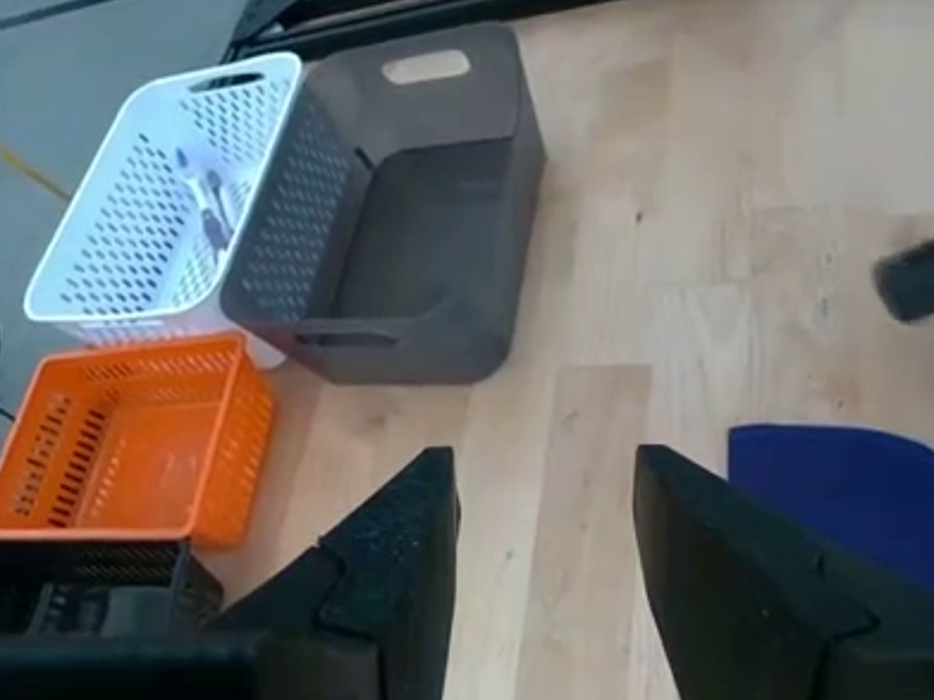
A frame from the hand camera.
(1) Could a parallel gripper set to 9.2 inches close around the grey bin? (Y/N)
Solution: Y.
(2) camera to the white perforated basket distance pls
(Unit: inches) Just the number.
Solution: 20.1
